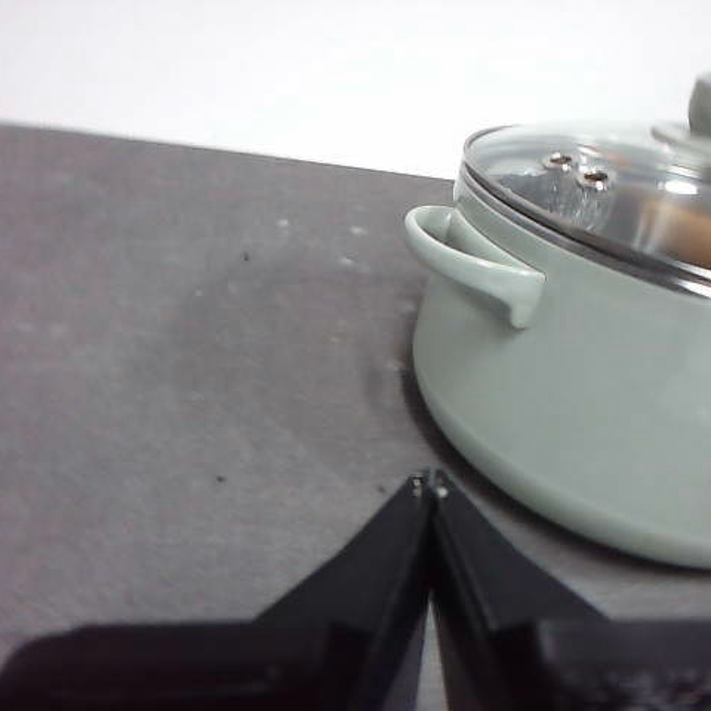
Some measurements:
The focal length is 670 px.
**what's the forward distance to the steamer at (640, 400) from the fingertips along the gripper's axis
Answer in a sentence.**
To be level with the steamer at (640, 400), the gripper must still advance 0.108 m.

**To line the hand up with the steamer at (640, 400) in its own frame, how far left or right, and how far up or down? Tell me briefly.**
It's 0.077 m to the right and 0.029 m down.

